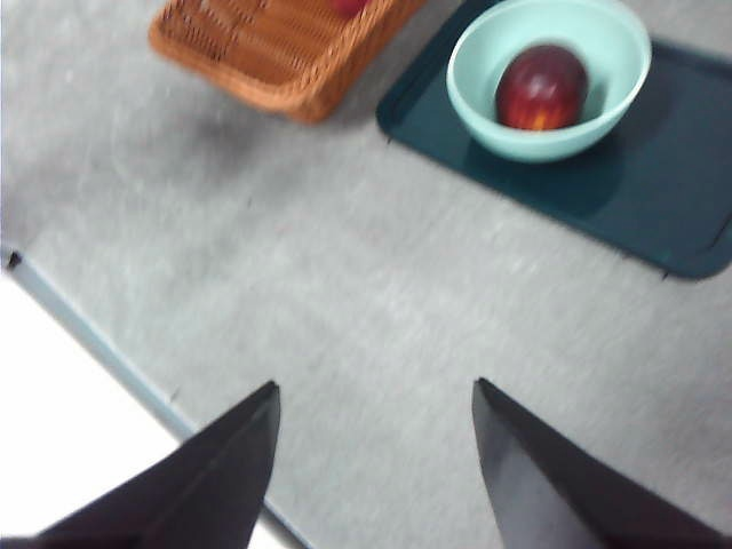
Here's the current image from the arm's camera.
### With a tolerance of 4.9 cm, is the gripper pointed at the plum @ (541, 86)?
no

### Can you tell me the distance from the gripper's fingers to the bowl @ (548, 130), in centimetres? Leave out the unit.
26.1

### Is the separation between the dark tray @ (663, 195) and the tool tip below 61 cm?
yes

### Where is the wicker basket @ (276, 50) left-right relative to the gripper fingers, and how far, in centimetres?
left by 9.0

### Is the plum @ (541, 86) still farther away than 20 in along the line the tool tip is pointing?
no

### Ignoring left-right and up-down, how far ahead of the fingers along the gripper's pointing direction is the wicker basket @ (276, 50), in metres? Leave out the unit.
0.409

